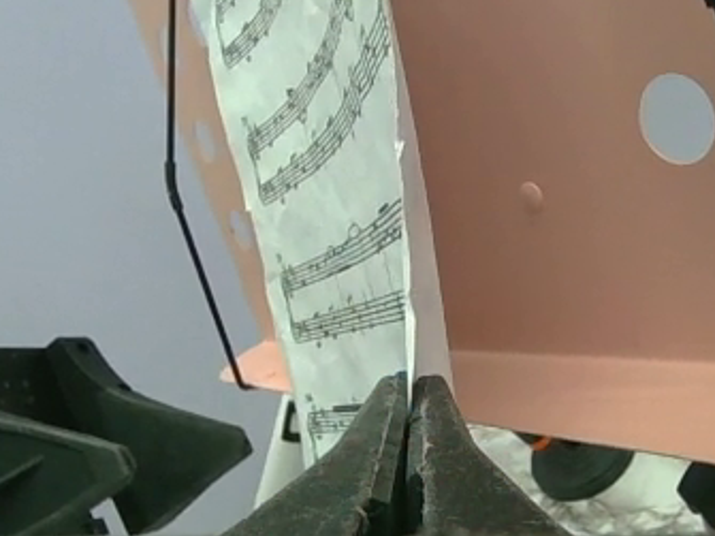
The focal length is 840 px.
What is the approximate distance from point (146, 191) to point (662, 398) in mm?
797

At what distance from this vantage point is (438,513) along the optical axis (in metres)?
0.08

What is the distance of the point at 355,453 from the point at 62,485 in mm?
218

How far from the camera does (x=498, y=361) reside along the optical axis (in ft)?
0.82

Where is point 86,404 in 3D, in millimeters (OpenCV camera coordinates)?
(-121, 62, 389)

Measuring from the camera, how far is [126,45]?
3.015 ft

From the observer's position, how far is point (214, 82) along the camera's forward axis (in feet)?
1.07

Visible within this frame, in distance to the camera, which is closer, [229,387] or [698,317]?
[698,317]

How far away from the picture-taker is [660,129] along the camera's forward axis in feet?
0.57

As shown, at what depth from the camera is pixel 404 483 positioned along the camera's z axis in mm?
97

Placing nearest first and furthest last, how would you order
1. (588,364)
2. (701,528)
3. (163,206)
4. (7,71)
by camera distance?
(588,364) < (701,528) < (7,71) < (163,206)

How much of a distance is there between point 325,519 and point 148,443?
302mm

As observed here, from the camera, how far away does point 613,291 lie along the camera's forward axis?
0.20 meters

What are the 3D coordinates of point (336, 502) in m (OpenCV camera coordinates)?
(-0.002, 0.025, 0.091)

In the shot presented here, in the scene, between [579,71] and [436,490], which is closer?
[436,490]

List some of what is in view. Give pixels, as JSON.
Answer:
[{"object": "paper", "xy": [308, 131]}]

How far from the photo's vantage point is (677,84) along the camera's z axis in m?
0.17

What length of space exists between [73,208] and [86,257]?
5.0 cm
